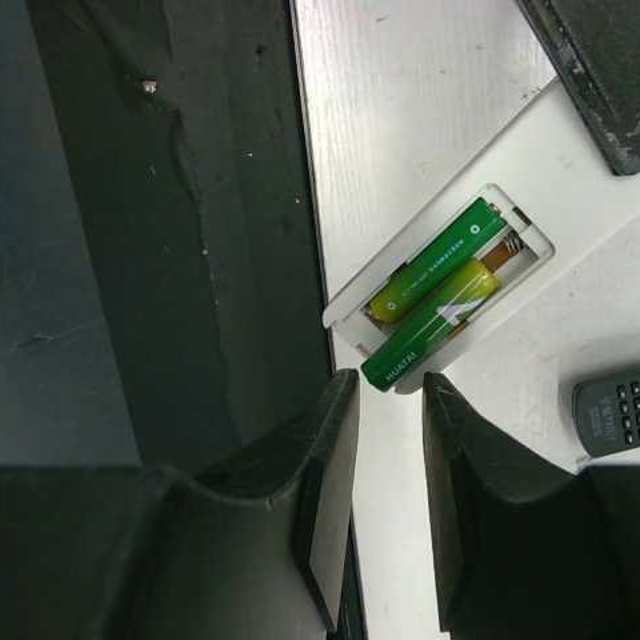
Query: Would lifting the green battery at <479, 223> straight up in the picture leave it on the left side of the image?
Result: no
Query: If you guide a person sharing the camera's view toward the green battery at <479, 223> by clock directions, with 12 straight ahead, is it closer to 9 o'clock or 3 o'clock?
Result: 3 o'clock
